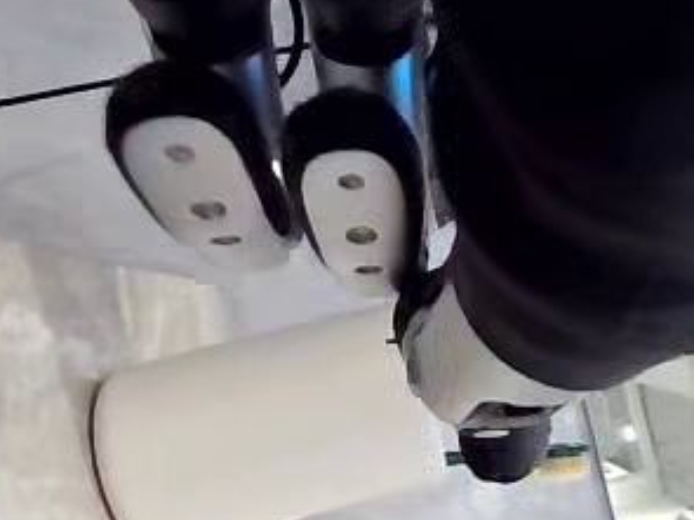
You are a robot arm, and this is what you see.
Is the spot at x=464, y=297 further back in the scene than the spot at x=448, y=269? no
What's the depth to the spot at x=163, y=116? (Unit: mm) 90
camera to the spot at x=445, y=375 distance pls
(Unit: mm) 103
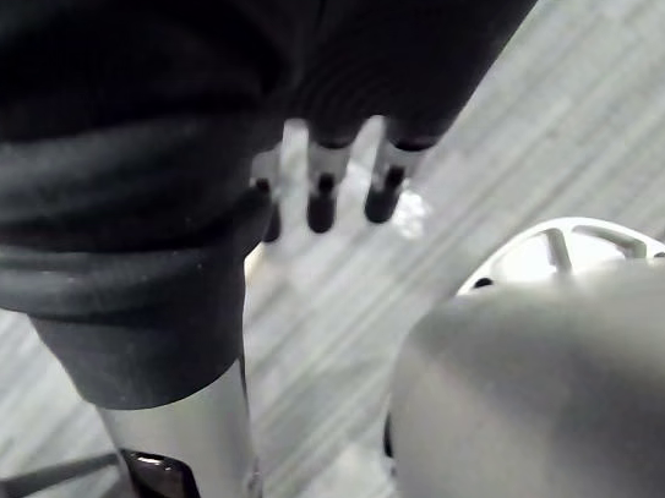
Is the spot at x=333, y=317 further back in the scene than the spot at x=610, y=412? yes
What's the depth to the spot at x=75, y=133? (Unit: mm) 41
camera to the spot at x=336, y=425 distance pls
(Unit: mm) 513
